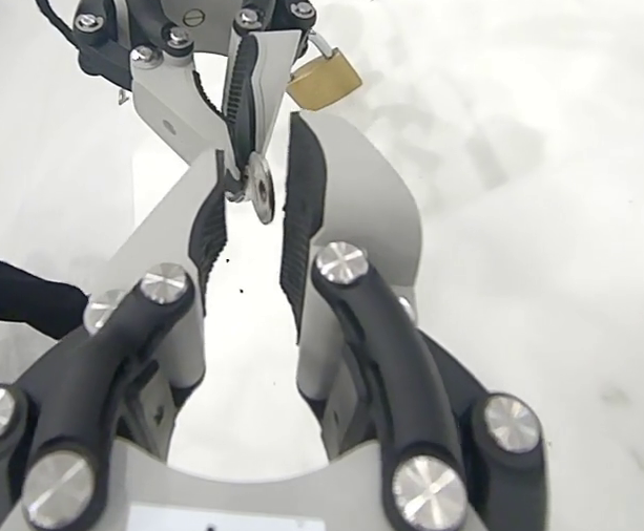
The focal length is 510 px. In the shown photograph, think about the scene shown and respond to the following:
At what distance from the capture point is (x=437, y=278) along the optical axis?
24.9 centimetres

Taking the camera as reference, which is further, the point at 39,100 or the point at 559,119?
the point at 39,100

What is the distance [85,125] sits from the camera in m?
2.127

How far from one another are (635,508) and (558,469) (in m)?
0.023

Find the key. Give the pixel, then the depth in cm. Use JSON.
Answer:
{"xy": [264, 194], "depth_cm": 14.4}

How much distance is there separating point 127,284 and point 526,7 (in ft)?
0.949

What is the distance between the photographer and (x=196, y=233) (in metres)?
0.099

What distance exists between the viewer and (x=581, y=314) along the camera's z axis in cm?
21.4

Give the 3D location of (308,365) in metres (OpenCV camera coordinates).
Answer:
(-0.002, 0.018, 0.096)

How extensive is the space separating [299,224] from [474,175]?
178mm

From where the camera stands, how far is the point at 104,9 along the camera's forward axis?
145 millimetres

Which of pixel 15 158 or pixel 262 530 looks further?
pixel 15 158

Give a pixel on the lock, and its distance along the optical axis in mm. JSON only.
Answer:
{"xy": [326, 78], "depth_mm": 319}

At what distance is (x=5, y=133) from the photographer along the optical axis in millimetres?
2577

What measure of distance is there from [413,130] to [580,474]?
0.568 ft

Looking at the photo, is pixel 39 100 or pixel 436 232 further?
pixel 39 100

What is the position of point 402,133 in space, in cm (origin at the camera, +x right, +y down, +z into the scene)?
(4.8, -7.4, 29.2)

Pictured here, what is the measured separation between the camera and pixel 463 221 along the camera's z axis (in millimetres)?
253

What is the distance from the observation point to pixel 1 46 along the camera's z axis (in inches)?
126.99
